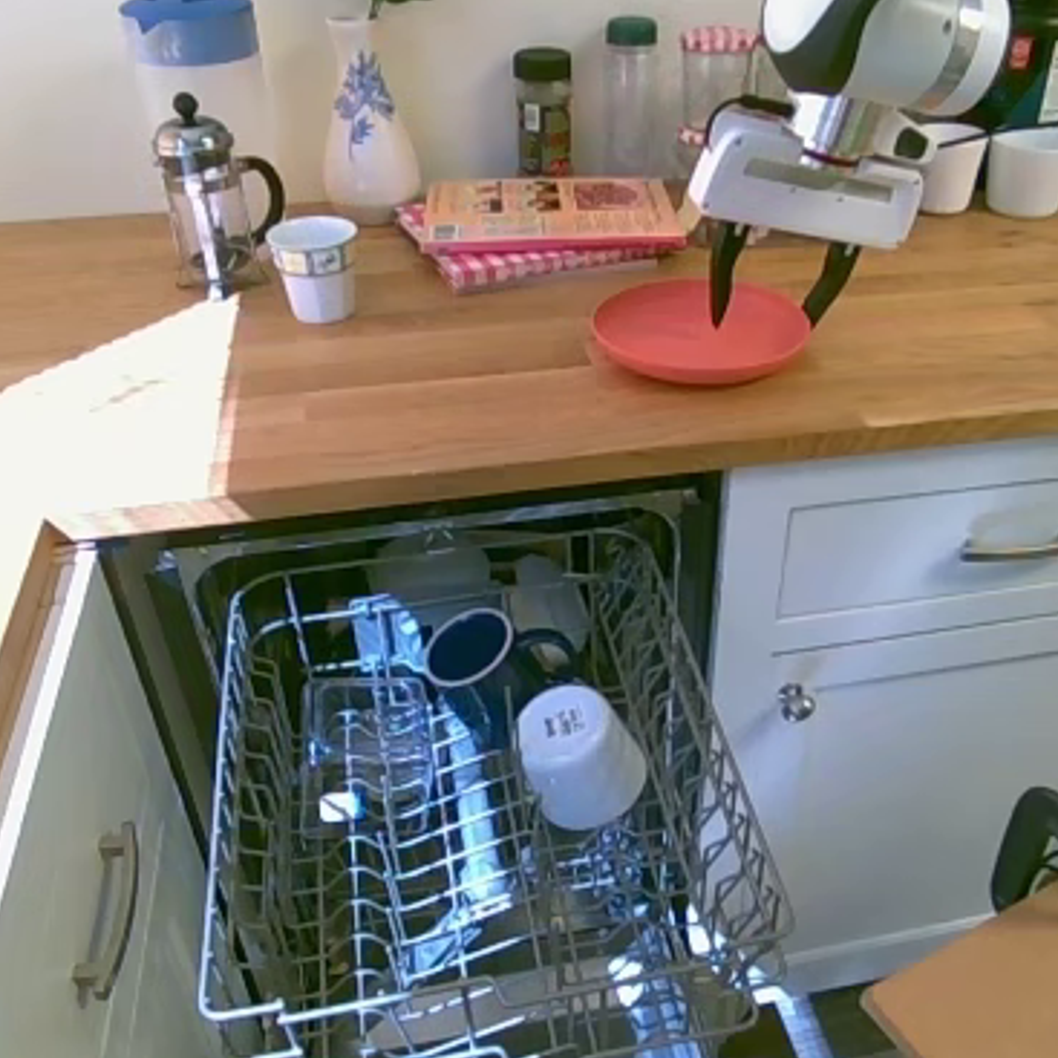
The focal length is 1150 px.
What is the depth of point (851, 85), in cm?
78.7
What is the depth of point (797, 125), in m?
0.910
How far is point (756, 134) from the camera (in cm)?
90.9
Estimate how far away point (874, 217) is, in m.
0.977
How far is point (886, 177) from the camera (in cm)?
95.5
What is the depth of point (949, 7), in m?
0.770
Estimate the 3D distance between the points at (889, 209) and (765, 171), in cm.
12.1
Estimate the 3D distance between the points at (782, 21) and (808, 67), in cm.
3.5
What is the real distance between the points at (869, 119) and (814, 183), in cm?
6.9
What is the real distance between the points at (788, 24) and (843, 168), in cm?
18.4
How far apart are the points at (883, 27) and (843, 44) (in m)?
0.029
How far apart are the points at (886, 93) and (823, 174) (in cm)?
14.5
